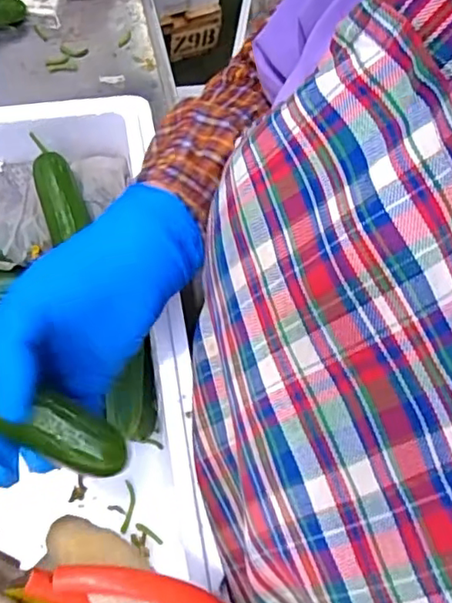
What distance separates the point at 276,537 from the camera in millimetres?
229

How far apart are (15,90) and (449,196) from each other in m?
0.515

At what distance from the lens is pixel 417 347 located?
0.653 feet

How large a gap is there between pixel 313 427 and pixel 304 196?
0.083 meters

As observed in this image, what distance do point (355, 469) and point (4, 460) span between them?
166 mm

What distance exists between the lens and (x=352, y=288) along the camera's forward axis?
0.674 ft

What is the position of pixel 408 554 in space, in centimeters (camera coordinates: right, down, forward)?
(5.2, 7.4, 19.3)

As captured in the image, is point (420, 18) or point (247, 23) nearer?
point (420, 18)

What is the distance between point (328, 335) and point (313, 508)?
5.9 cm

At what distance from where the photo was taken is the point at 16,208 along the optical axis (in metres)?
0.444

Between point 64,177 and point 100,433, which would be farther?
point 64,177

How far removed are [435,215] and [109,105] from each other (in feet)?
1.031

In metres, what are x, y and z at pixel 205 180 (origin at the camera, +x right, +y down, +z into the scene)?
(-0.013, -0.071, 0.332)

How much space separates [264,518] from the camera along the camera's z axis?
0.234 meters

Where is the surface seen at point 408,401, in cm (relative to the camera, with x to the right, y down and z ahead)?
(5.7, 3.0, 20.1)

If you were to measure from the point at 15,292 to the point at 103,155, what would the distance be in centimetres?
21.6

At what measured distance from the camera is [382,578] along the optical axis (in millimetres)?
198

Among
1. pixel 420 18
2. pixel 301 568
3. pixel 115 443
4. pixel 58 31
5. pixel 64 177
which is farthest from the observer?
pixel 58 31

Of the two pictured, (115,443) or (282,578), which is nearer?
(282,578)

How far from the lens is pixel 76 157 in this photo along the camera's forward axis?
0.471 m

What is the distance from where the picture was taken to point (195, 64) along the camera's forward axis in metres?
1.519

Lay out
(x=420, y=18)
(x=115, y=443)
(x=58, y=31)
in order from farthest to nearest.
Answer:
(x=58, y=31) > (x=115, y=443) > (x=420, y=18)

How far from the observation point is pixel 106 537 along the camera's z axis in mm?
257
